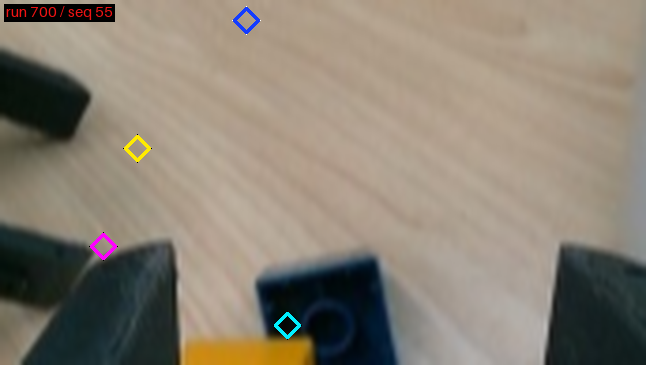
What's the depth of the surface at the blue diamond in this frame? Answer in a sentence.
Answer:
The surface at the blue diamond lies at roughly 34.7 cm from the camera.
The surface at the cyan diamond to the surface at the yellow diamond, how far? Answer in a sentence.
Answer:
In the real scene, the surface at the cyan diamond and the surface at the yellow diamond are separated by 11.8 cm, point to point.
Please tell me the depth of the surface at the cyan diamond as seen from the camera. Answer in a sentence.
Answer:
The camera sees the surface at the cyan diamond at a depth of 20.8 cm.
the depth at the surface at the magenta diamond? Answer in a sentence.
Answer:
The z-distance from the camera to the surface at the magenta diamond is 26.5 cm.
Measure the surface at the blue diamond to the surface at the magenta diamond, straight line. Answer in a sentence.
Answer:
As the crow flies, the surface at the blue diamond to the surface at the magenta diamond is 12.7 cm.
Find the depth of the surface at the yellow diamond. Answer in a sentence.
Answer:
The depth of the surface at the yellow diamond is 29.9 cm.
